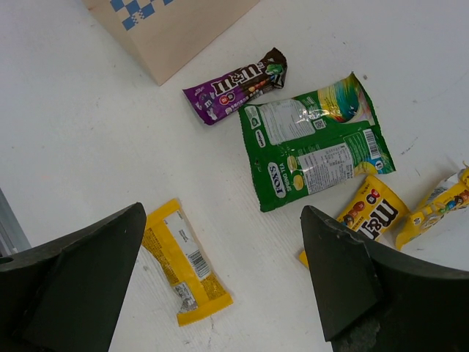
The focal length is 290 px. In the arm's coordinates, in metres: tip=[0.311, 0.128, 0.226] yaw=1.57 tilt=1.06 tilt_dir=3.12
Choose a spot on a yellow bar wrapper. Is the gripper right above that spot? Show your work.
Yellow bar wrapper: at (448, 197)
Where the gripper would land: (222, 222)
Offset right in the image ≈ 0.253 m
Offset up in the image ≈ 0.028 m
Image right, in the arm's axes = (cos(yaw), sin(yaw)) = (cos(1.57), sin(1.57)) = (0.001, 1.000)
Image up, in the arm's axes = (-sin(yaw), cos(yaw)) = (-1.000, 0.001)
Move = offset right × image right + offset up × image up = 0.253 × (0.001, 1.000) + 0.028 × (-1.000, 0.001) = (-0.028, 0.253) m
New position = tip + move = (0.311, 0.128) + (-0.028, 0.253) = (0.283, 0.381) m
Distance to move = √((-0.028)² + 0.253²) = 0.255 m
Lined up (within 0.02 m)? 0.255 ≥ 0.02, so no
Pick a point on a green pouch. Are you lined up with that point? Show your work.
Green pouch: at (308, 142)
Where the gripper would land: (222, 222)
Offset right in the image ≈ 0.102 m
Offset up in the image ≈ 0.095 m
Image right, in the arm's axes = (cos(yaw), sin(yaw)) = (cos(1.57), sin(1.57)) = (0.001, 1.000)
Image up, in the arm's axes = (-sin(yaw), cos(yaw)) = (-1.000, 0.001)
Move = offset right × image right + offset up × image up = 0.102 × (0.001, 1.000) + 0.095 × (-1.000, 0.001) = (-0.095, 0.102) m
New position = tip + move = (0.311, 0.128) + (-0.095, 0.102) = (0.216, 0.230) m
Distance to move = √((-0.095)² + 0.102²) = 0.139 m
Lined up (within 0.02 m)? 0.139 ≥ 0.02, so no
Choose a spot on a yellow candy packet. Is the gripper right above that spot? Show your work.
Yellow candy packet: at (170, 240)
Where the gripper would land: (222, 222)
Offset right in the image ≈ -0.060 m
Offset up in the image ≈ -0.021 m
Image right, in the arm's axes = (cos(yaw), sin(yaw)) = (cos(1.57), sin(1.57)) = (0.001, 1.000)
Image up, in the arm's axes = (-sin(yaw), cos(yaw)) = (-1.000, 0.001)
Move = offset right × image right + offset up × image up = -0.060 × (0.001, 1.000) + (-0.021) × (-1.000, 0.001) = (0.021, -0.060) m
New position = tip + move = (0.311, 0.128) + (0.021, -0.060) = (0.332, 0.068) m
Distance to move = √(0.021² + (-0.060)²) = 0.064 m
Lined up (within 0.02 m)? 0.064 ≥ 0.02, so no
